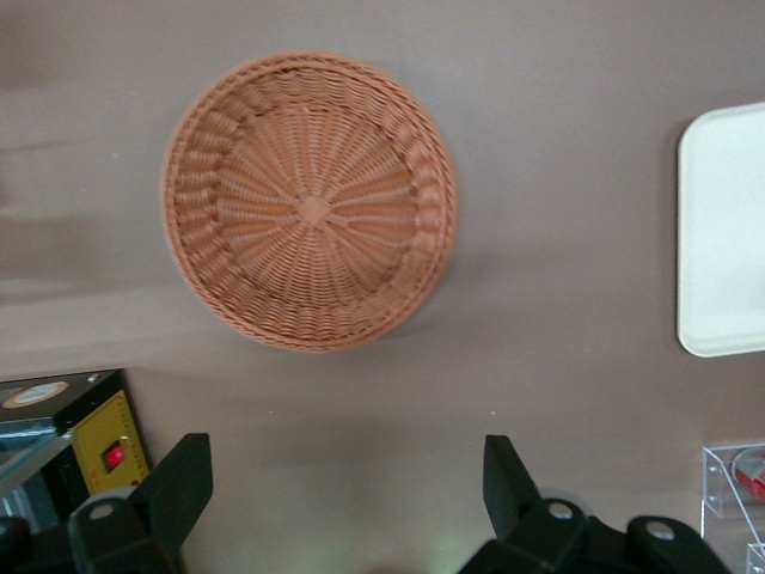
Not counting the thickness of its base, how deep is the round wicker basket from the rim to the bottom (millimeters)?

48

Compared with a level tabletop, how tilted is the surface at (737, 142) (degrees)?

0

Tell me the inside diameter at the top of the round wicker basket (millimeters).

275

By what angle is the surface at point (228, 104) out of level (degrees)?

57

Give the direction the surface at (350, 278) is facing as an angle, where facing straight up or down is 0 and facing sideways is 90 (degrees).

8

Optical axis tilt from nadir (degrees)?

15

